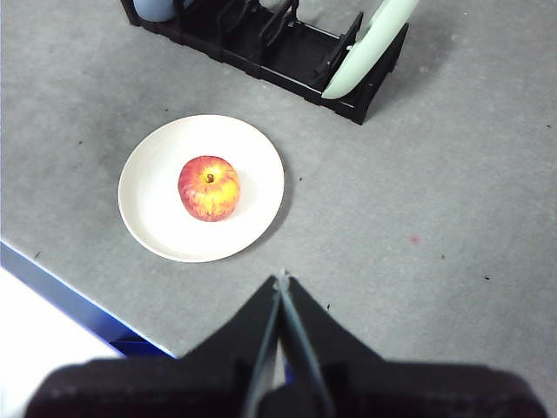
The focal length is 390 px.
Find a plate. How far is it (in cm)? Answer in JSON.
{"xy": [155, 217], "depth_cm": 47.6}
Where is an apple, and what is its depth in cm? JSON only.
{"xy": [207, 180], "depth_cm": 43.7}
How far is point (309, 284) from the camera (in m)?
0.451
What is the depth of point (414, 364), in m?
0.048
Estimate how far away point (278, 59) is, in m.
0.576
